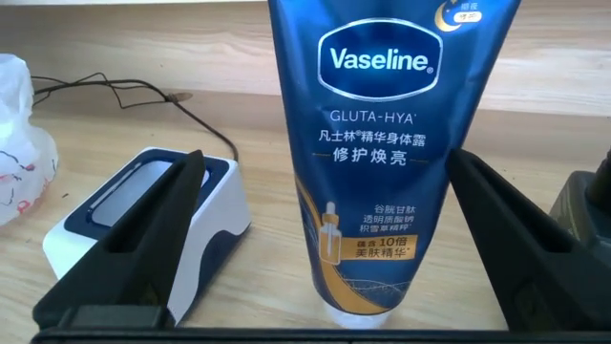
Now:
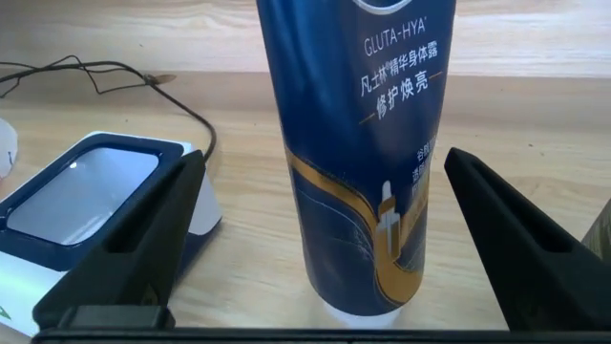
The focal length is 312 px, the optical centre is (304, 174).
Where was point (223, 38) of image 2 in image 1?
[239, 64]
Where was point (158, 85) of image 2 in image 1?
[179, 103]
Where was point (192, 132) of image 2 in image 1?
[213, 147]
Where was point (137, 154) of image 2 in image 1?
hidden
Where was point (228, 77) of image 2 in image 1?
[242, 99]
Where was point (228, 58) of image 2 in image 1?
[242, 81]
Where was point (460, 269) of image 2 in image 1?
[446, 267]
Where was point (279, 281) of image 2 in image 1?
[301, 273]
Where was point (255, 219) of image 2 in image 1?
[277, 224]
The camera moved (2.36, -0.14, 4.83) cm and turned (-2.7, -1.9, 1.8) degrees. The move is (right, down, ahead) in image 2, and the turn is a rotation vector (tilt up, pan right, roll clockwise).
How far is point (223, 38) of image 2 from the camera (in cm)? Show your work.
Same point in image 1: (239, 64)
Lens distortion: small
Corrected for the turn = (239, 64) rotated by (2.7, 1.9, -1.8) degrees = (245, 50)
Parallax in x = 245 - 223 = 22 px
Pixels from centre = 245 - 304 = -59 px
Depth = (focal length * move right - pixels from centre * move ahead) / parallax = (312 * 2.36 - (-59) * 4.83) / 22 = (736.32 - (-284.97)) / 22 = 1021.29 / 22 = 46.4 cm
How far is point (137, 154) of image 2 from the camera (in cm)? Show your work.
Same point in image 1: hidden, so can't triangulate
Depth: about 19.5 cm
